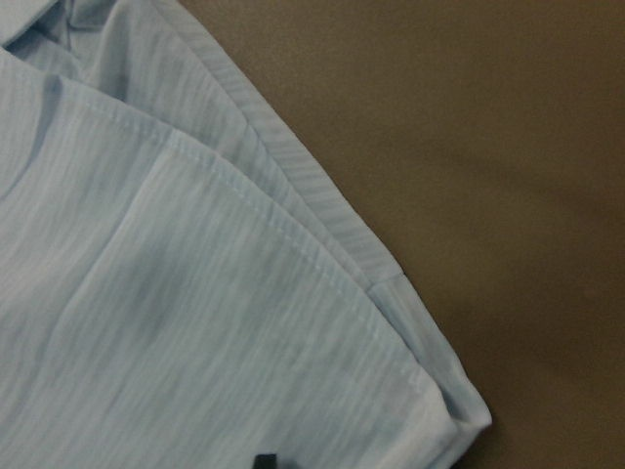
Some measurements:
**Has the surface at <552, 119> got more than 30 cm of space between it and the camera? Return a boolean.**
false

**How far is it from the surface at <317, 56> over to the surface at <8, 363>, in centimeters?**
17.8

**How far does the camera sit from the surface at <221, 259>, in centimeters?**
16.8

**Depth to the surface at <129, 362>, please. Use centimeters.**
17.4

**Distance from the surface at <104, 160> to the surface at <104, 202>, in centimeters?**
1.7

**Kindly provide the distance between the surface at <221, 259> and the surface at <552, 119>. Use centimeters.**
12.2

